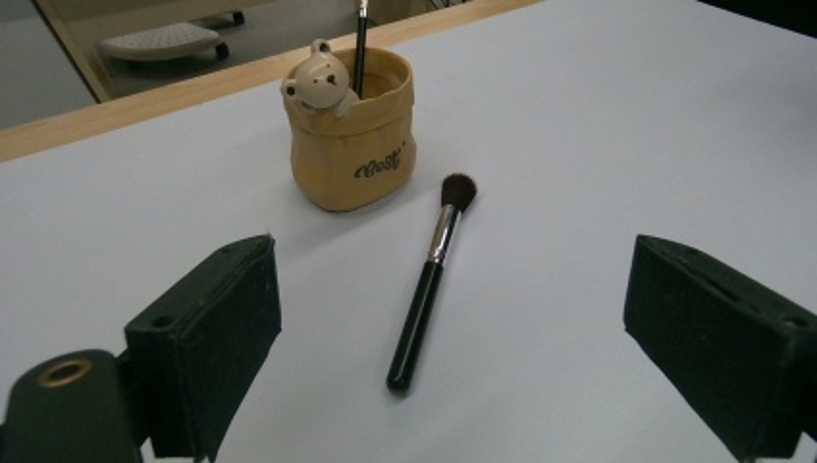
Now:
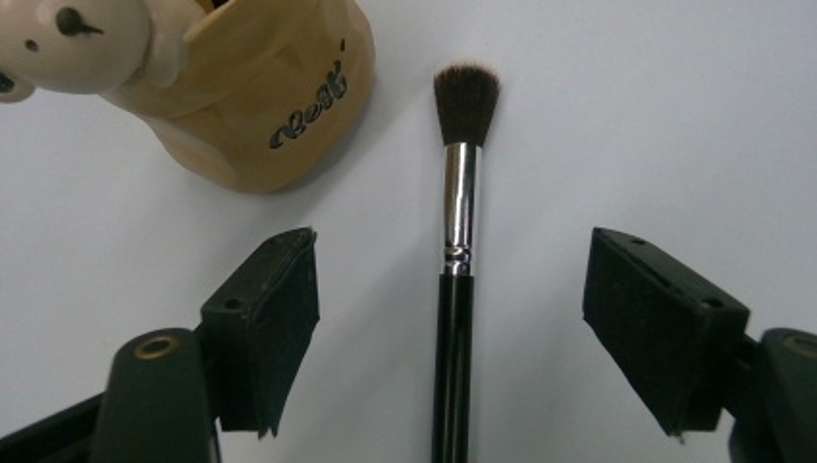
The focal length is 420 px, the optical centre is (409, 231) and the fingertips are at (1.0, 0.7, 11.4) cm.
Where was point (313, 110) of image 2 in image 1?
[380, 166]
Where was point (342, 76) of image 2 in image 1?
[398, 157]
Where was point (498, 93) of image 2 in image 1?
[475, 191]
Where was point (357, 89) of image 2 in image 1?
[402, 170]
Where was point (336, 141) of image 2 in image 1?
[382, 196]
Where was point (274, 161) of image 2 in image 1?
[351, 186]
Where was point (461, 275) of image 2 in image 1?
[437, 263]
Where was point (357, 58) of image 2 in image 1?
[407, 155]
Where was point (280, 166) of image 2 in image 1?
[351, 193]
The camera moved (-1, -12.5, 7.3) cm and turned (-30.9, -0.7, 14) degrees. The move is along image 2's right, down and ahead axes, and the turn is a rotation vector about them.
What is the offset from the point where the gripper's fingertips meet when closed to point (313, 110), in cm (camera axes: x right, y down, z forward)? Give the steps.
In image 1: (380, 166)
Lens distortion: small
Without the rotation = (380, 166) rotated by (30.9, 0.7, -14) degrees = (326, -102)
Shift in y = -102 - 110 = -212 px
Pixels from centre = -102 - 231 = -333 px
Depth = (focal length · move down - pixels from centre · move ahead) / shift = (420 · (-12.5) - (-333) · 7.3) / (-212) = (-5250 - (-2430.9)) / (-212) = -2819.1 / (-212) = 13.3 cm
Right of the camera = (x - centre x) · depth / focal length = (313 - 409) · 13.3 / 420 = -3.0 cm
Down from the camera = (y - centre y) · depth / focal length = (110 - 231) · 13.3 / 420 = -3.8 cm
Offset = (right, down, depth) - fingertips = (-3.0, -3.8, 13.3) - (1.0, 0.7, 11.4) = (-4.0, -4.5, 1.9) cm
Would the fingertips close on that exact spot? no
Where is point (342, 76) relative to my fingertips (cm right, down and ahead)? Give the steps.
In image 1: (398, 157)
Lens distortion: small
Without the rotation = (398, 157) rotated by (30.9, 0.7, -14) degrees = (344, -123)
Shift in y = -123 - 76 = -199 px
Pixels from centre = -123 - 231 = -354 px
Depth = (focal length · move down - pixels from centre · move ahead) / shift = (420 · (-12.5) - (-354) · 7.3) / (-199) = (-5250 - (-2584.2)) / (-199) = -2665.8 / (-199) = 13.4 cm
Right of the camera = (x - centre x) · depth / focal length = (342 - 409) · 13.4 / 420 = -2.1 cm
Down from the camera = (y - centre y) · depth / focal length = (76 - 231) · 13.4 / 420 = -4.9 cm
Offset = (right, down, depth) - fingertips = (-2.1, -4.9, 13.4) - (1.0, 0.7, 11.4) = (-3.1, -5.6, 2.0) cm
Would the fingertips close on that exact spot? no
